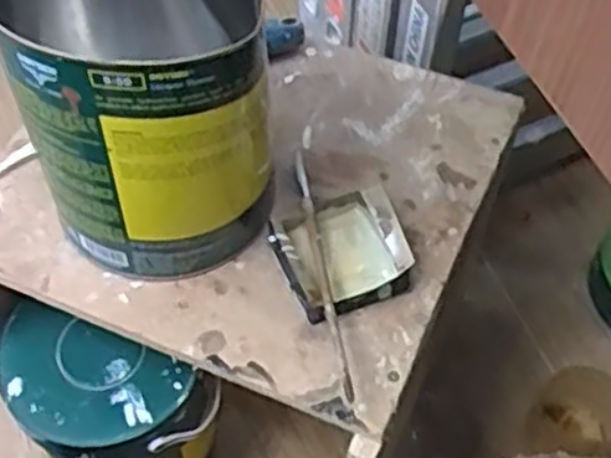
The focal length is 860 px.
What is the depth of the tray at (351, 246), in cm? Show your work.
Edges: (285, 277), (404, 233)
Physical size ≈ 8.5 cm
Size in the image = sqrt((404 - 285)^2 + (277 - 233)^2) = 127 px
Depth = focal length * physical size / size in the image = 860 * 8.5 / 127 = 57.6 cm
